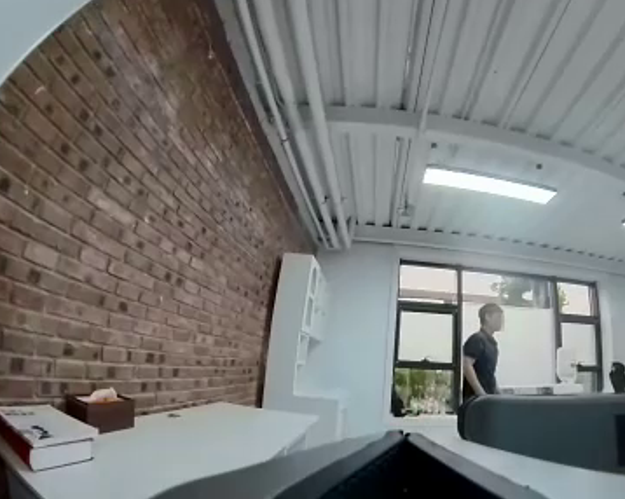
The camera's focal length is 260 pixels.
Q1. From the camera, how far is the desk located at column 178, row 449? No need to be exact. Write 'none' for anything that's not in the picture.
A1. About 0.7 metres

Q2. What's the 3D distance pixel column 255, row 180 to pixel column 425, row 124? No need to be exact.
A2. About 1.3 metres

